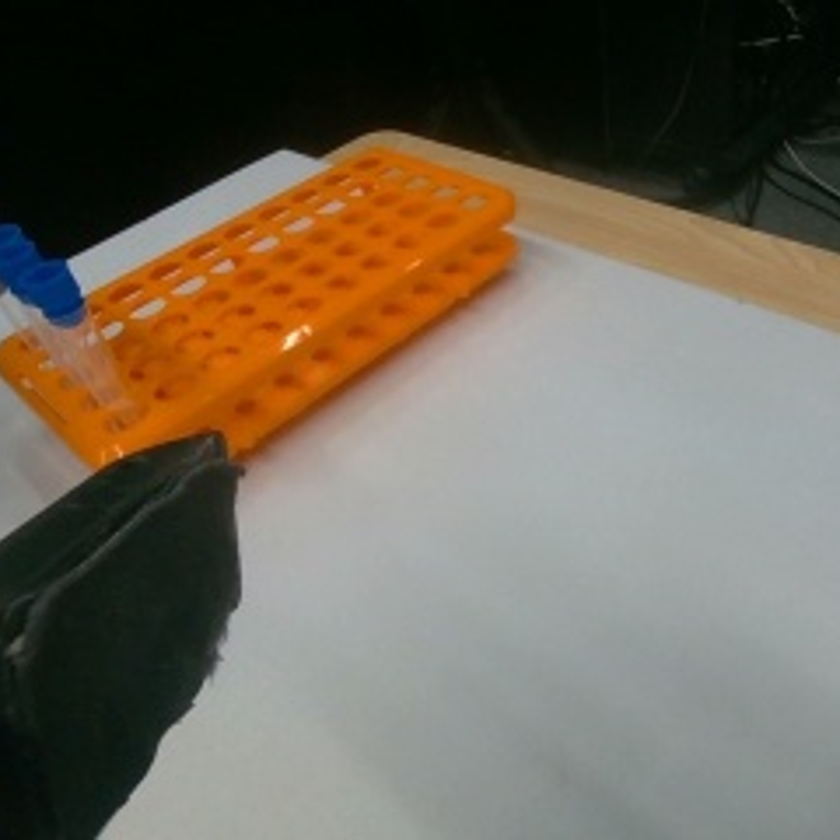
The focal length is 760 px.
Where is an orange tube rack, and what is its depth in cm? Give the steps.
Position in the image: (243, 323)
Opposite edges: (61, 432), (506, 189)
Size in pixels = sqrt((506 - 61)^2 + (432 - 189)^2) = 507 px
Actual size: about 24.2 cm
Distance from the camera = focal length * actual size / size in pixels = 760 * 24.2 / 507 = 36.3 cm
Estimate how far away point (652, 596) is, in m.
0.274
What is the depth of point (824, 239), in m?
1.550
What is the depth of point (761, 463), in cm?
31.4
